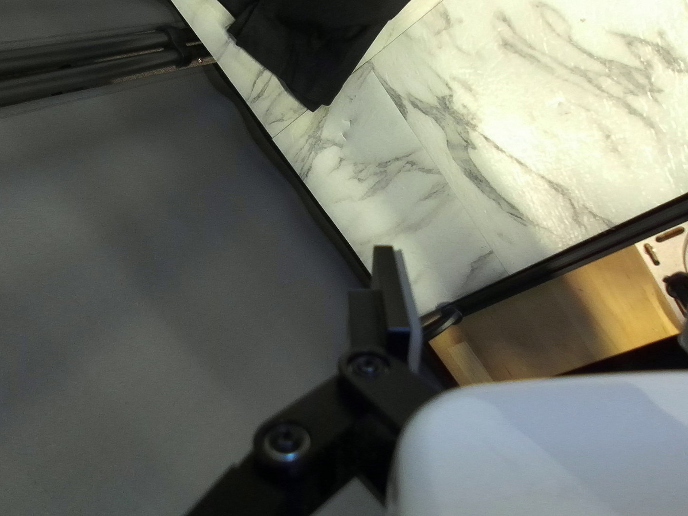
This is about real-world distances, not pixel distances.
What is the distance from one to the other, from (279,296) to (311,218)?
149 mm

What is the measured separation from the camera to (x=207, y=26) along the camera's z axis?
2.079 feet

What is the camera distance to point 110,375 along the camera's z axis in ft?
1.297

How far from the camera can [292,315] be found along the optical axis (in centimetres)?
57.8

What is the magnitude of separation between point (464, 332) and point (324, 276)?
0.700 ft

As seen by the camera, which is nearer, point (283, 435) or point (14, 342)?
point (283, 435)

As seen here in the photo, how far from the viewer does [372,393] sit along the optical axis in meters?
0.099

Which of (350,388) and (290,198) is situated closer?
(350,388)

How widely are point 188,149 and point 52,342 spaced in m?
0.277

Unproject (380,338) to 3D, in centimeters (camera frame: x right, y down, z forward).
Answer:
(0.8, 1.8, 11.8)

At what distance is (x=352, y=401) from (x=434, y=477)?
0.115 ft

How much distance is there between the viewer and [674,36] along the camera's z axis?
1.655 ft

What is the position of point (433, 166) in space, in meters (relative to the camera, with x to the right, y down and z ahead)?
(0.105, -0.108, 0.624)

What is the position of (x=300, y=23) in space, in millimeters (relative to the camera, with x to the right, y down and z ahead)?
(-48, -256, 580)

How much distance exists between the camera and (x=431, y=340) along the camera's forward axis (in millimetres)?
736

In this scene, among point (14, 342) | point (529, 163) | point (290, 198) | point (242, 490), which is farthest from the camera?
point (290, 198)

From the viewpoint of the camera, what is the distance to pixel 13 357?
0.354 m

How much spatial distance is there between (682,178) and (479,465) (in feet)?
1.948

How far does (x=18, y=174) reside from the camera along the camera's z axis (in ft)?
1.392

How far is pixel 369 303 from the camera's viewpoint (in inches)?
5.18

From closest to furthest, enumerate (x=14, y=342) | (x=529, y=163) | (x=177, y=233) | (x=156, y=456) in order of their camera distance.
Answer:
(x=14, y=342), (x=156, y=456), (x=177, y=233), (x=529, y=163)

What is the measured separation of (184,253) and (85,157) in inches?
4.90

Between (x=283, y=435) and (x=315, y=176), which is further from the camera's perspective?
(x=315, y=176)
